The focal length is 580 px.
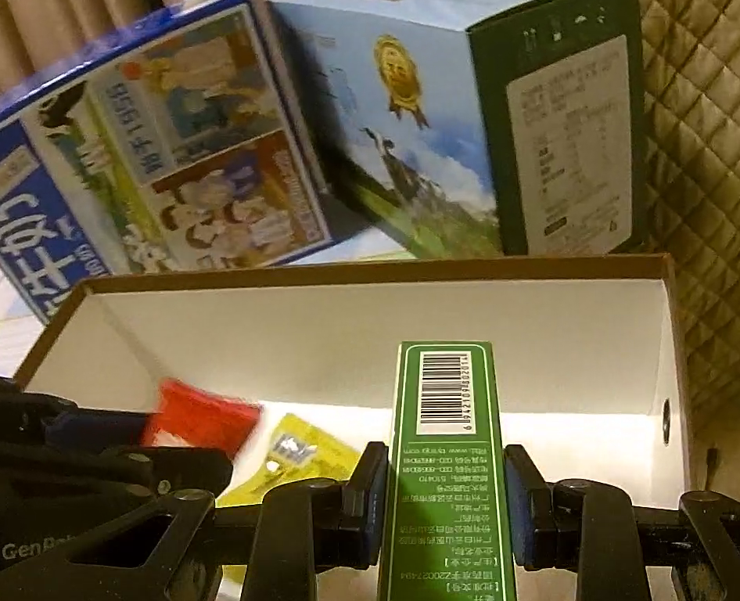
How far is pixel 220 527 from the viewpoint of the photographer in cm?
8.7

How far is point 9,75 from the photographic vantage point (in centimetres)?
144.6

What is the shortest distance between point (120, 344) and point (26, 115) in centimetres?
18.4

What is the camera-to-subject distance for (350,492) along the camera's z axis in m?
0.108

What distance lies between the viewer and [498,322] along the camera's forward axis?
0.274m

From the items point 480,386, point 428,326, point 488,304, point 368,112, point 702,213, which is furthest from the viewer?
point 702,213

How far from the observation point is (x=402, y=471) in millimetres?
130

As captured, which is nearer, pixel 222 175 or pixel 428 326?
pixel 428 326

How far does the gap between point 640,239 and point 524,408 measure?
0.168 meters

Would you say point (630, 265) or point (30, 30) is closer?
point (630, 265)

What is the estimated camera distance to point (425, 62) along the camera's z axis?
0.286 m

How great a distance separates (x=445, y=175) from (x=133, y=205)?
0.251m

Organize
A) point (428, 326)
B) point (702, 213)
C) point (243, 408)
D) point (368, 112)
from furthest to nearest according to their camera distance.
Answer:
1. point (702, 213)
2. point (368, 112)
3. point (428, 326)
4. point (243, 408)

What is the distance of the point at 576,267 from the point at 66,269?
0.406 meters

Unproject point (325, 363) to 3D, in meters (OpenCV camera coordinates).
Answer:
(-0.026, 0.036, 0.338)

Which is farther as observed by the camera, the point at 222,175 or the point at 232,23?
the point at 222,175

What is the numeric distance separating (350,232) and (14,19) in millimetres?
1553

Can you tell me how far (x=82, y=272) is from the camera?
1.501 ft

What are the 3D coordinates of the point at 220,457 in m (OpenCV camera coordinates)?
(-0.056, 0.056, 0.205)

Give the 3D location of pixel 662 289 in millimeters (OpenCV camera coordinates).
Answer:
(125, -5, 231)

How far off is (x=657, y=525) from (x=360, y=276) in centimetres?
21.1

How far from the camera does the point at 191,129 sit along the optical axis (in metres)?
0.407

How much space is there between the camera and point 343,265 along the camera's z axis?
278 mm
